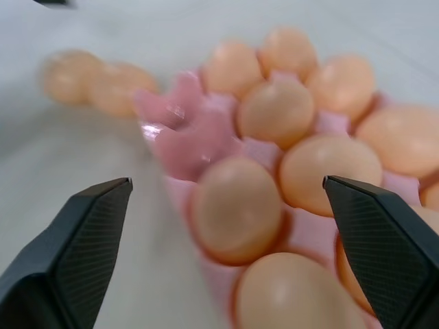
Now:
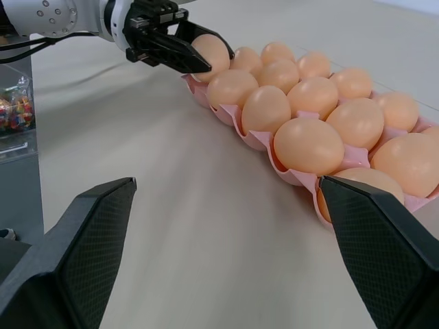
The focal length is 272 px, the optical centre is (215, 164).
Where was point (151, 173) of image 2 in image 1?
hidden
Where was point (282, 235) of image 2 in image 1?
out of view
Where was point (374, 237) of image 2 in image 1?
on the gripper
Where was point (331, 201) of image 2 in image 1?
on the gripper
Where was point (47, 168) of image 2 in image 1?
out of view
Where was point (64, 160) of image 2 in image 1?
out of view
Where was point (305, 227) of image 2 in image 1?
out of view
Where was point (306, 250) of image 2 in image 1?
out of view
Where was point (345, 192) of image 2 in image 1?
on the gripper
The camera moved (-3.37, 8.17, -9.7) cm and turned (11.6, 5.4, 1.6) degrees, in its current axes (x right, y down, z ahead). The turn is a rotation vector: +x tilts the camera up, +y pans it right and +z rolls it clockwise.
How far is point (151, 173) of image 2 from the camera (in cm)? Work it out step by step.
Match in image 1: hidden, so can't triangulate
Depth ≈ 24.1 cm
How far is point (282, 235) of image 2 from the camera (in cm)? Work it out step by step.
Match in image 1: out of view, so can't triangulate
Depth ≈ 18.7 cm
